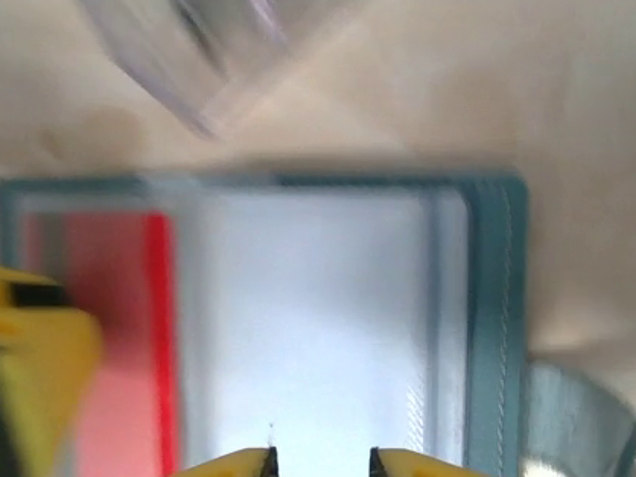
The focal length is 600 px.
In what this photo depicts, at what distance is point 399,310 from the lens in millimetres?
141

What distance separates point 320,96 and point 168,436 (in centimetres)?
10.5

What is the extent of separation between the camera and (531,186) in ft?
0.41

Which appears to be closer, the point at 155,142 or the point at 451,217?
the point at 451,217

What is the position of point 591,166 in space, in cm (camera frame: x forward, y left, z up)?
(12.1, -5.6, 1.5)

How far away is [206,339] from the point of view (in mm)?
163

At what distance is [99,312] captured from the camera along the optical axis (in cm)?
17.6

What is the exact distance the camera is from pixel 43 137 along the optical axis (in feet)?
0.58

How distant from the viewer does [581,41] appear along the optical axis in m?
0.12

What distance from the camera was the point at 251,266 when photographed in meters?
0.15

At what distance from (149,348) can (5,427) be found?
5.3 cm

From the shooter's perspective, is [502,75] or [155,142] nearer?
[502,75]

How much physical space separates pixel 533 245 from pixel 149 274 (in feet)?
0.33

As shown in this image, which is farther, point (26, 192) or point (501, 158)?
point (26, 192)

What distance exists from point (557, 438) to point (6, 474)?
4.63 inches

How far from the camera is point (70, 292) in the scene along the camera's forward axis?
0.18 meters

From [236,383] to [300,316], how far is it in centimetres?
2.8

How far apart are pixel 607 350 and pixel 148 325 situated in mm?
118

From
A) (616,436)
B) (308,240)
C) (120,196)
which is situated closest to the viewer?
(616,436)

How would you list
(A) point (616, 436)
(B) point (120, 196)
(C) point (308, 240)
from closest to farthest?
(A) point (616, 436) → (C) point (308, 240) → (B) point (120, 196)

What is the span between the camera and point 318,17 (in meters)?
0.14

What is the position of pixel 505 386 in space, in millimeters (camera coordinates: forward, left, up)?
(132, -42, -33)

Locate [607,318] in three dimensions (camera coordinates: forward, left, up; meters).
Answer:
(0.123, -0.060, -0.017)
